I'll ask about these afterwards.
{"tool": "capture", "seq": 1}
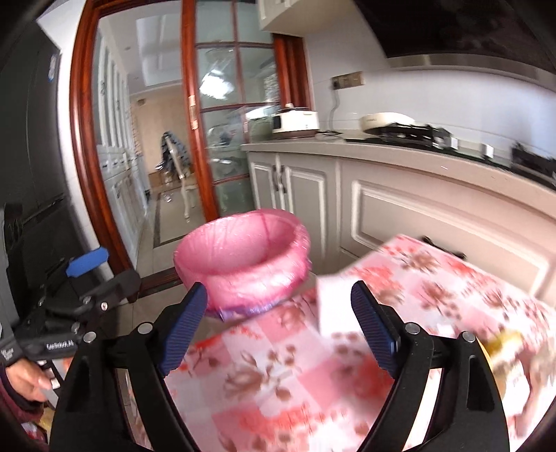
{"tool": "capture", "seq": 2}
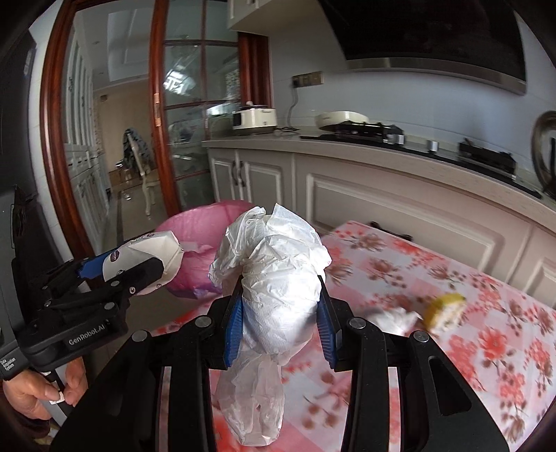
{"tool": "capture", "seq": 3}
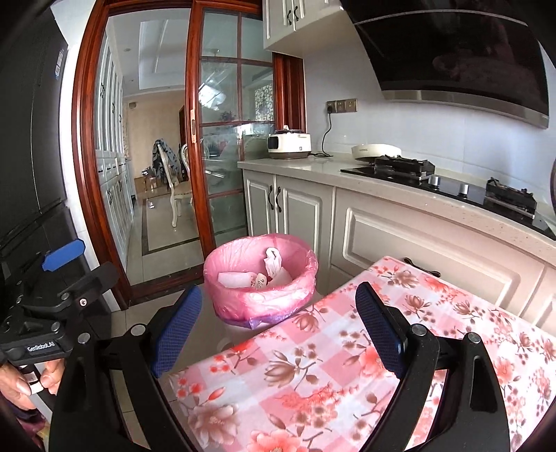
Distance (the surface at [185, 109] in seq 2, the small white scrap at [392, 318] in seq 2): 60.7 inches
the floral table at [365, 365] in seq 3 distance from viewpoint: 10.9 inches
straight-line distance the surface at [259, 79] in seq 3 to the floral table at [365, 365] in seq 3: 68.5 inches
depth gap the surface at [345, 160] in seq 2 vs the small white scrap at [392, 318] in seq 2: 12.6 inches
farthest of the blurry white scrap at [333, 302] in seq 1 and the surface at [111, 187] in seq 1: The surface at [111, 187] in seq 1
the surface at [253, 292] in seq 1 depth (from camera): 11.7 inches
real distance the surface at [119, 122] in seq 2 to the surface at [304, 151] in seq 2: 218.4 inches
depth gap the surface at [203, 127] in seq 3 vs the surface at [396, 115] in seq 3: 12.7 inches
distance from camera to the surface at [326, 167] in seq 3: 34.8 inches
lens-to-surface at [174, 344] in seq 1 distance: 2.9 inches
